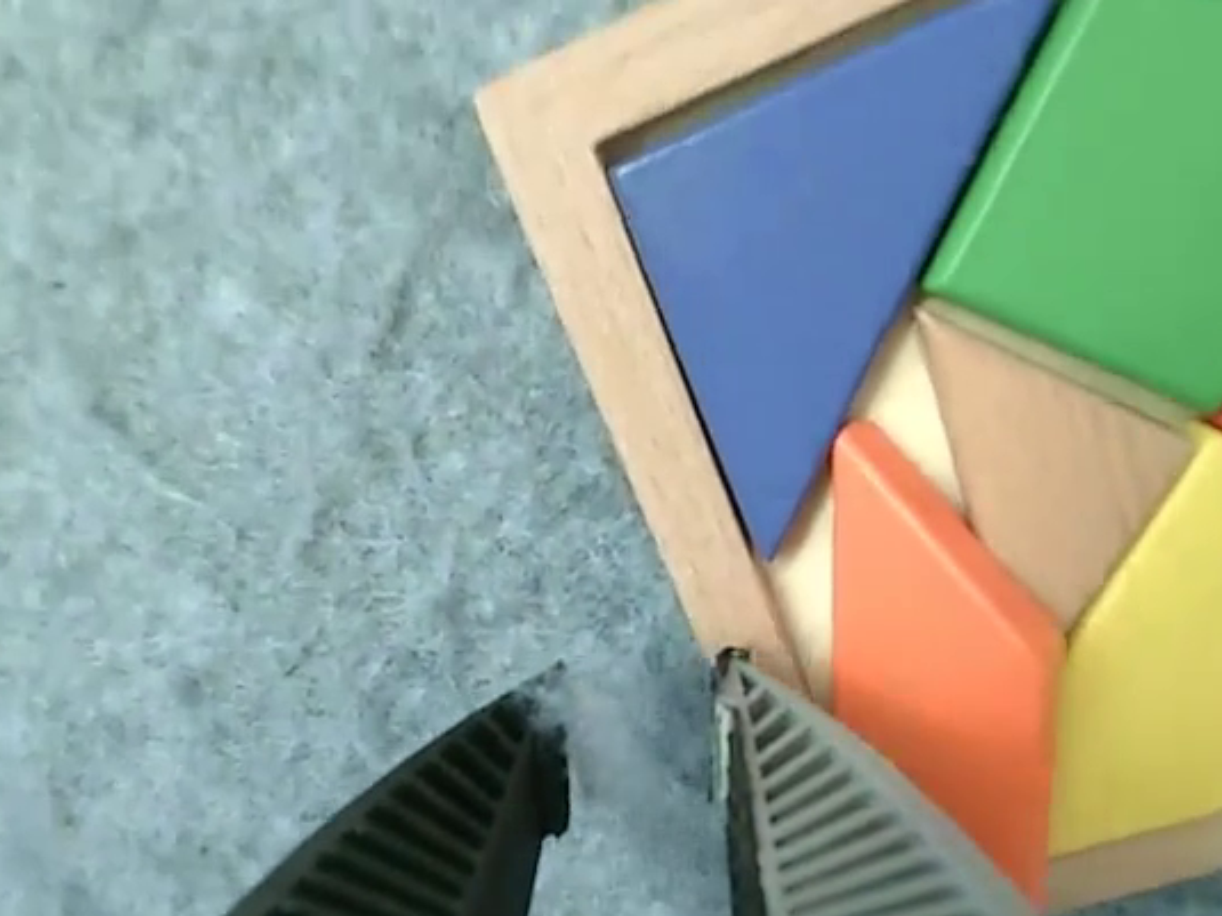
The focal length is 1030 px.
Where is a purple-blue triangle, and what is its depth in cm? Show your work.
Position in the image: (812, 206)
Endpoints: (645, 144), (914, 282)
Size in pixels = √((914 - 645)² + (282 - 144)²) = 302 px
Real size ≈ 3.2 cm
Depth = focal length · real size / size in pixels = 1030 · 3.2 / 302 = 10.9 cm
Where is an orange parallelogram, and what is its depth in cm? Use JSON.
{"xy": [937, 652], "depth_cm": 12.1}
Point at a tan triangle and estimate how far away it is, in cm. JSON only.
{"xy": [1051, 458], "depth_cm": 11.6}
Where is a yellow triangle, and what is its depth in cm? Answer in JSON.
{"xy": [1200, 663], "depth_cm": 12.2}
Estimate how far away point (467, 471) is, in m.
0.13
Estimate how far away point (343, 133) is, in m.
0.12
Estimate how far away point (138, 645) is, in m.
0.14
